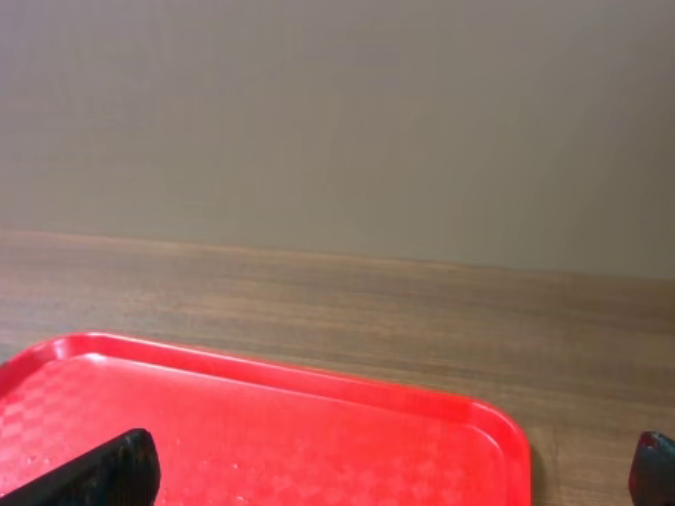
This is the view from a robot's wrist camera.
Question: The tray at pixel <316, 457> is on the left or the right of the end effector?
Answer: I'd say left.

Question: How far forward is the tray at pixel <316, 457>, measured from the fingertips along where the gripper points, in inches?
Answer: Around 7.0 inches to go.

